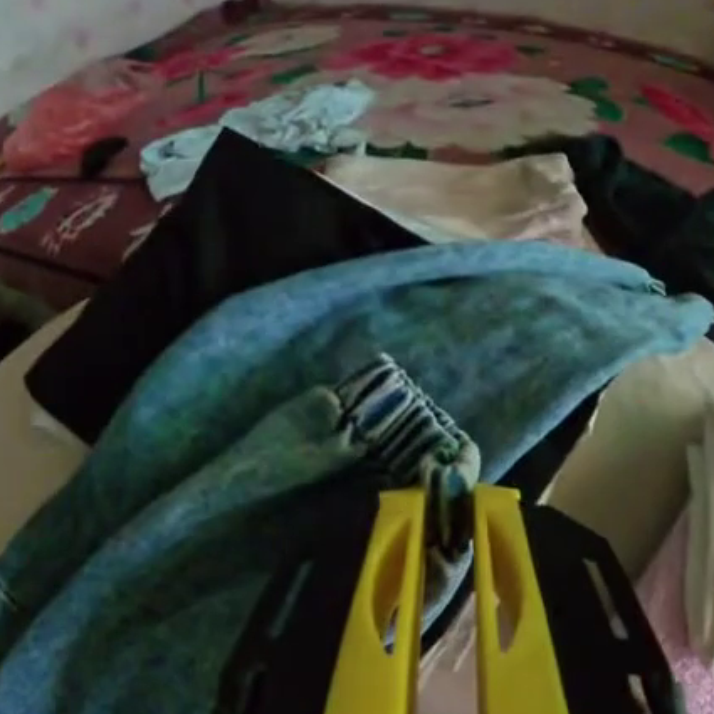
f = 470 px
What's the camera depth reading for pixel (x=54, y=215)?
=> Approximately 0.891 meters.
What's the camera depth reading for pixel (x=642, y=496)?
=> Approximately 0.290 meters.
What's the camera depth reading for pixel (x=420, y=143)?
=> Approximately 0.821 meters.
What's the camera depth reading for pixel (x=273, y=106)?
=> Approximately 0.947 meters.
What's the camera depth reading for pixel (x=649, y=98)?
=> Approximately 1.028 meters.
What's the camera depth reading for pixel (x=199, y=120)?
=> Approximately 1.061 meters.
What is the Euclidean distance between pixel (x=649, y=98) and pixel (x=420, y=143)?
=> Around 0.725 meters.
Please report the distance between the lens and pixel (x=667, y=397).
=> Roughly 0.342 meters from the viewpoint.
